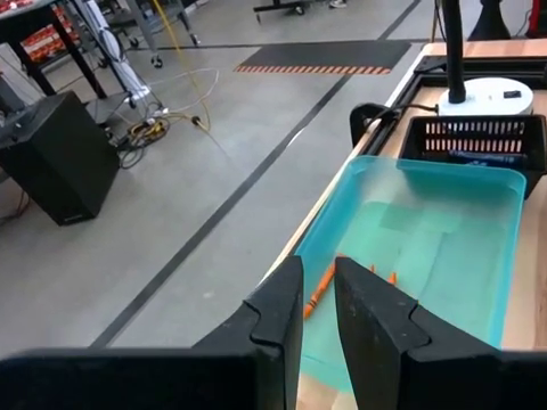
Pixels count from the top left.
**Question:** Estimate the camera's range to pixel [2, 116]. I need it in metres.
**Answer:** 2.24 m

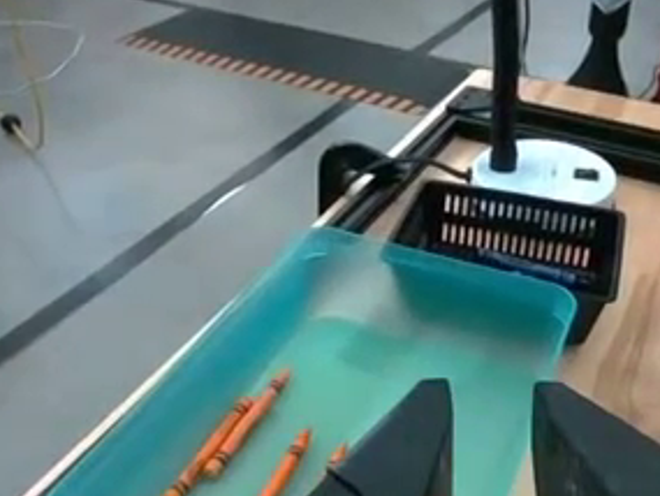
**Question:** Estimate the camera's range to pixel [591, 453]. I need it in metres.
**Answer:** 0.08 m

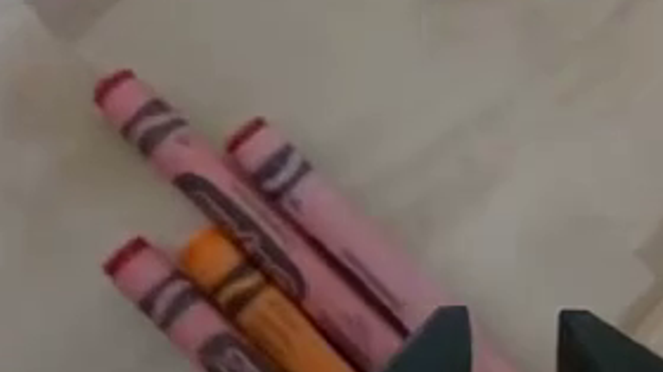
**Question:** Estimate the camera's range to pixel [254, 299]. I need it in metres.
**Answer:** 0.13 m

